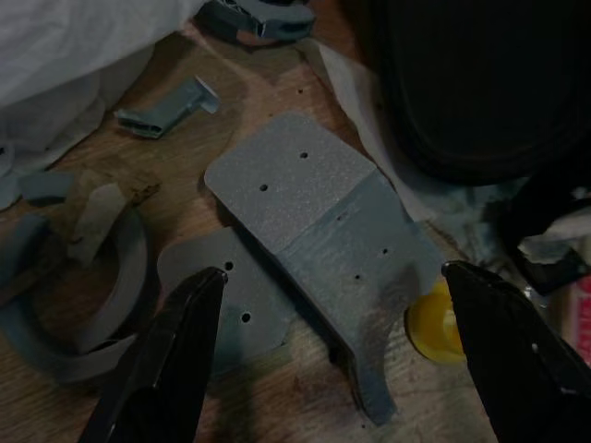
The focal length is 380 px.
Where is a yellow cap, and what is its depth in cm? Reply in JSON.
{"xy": [435, 323], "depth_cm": 14.5}
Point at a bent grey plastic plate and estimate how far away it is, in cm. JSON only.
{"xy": [314, 221], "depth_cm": 13.7}
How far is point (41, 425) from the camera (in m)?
0.133
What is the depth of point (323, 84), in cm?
20.8
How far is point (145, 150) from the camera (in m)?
0.177
